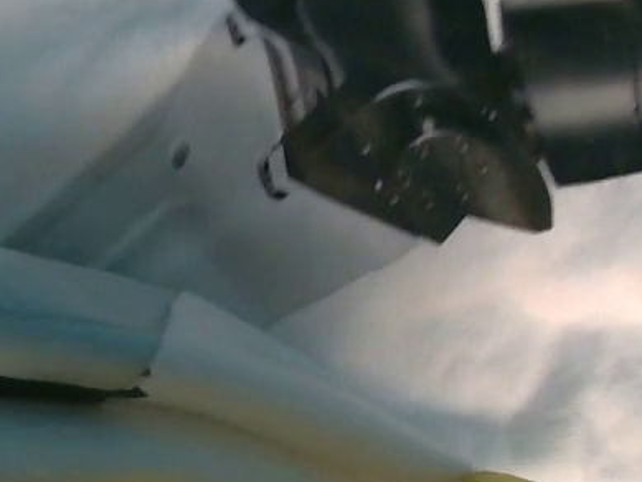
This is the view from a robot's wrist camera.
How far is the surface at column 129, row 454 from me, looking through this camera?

8.1 centimetres.

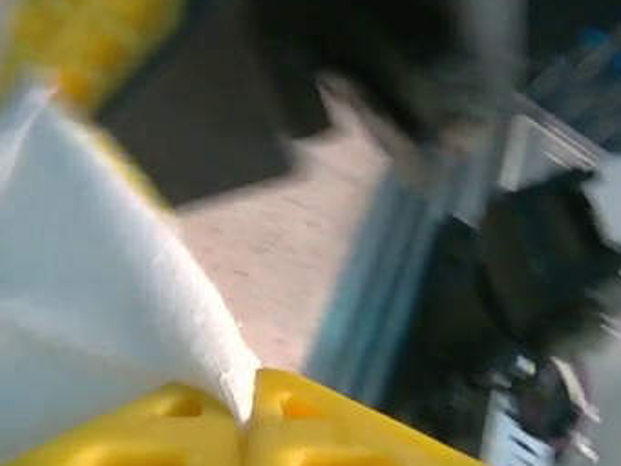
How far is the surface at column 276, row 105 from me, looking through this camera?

14.4 centimetres.

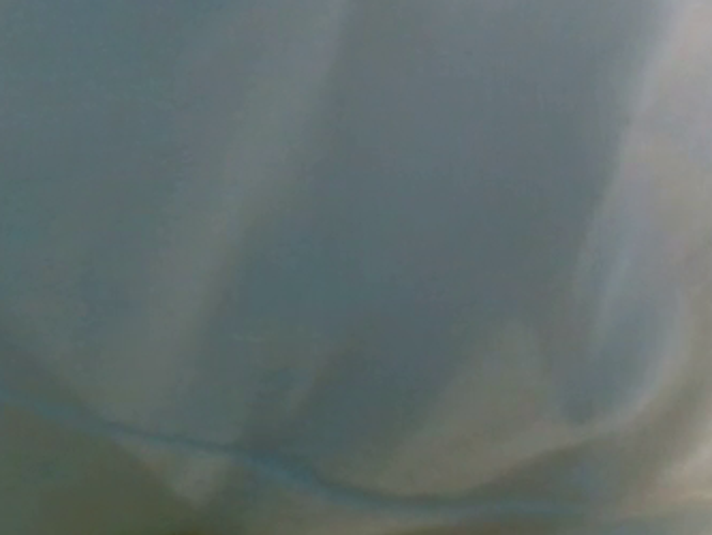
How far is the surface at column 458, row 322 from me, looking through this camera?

9.9 centimetres.

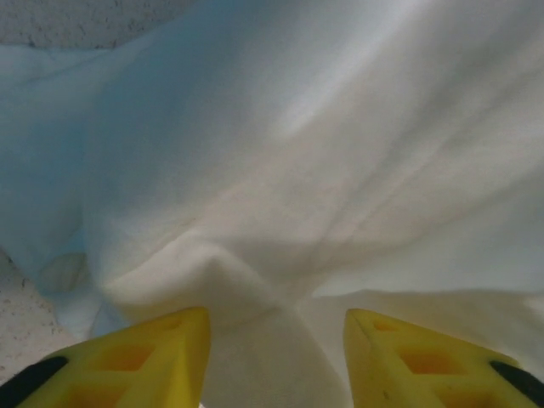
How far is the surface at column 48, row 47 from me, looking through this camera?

24.3 centimetres.

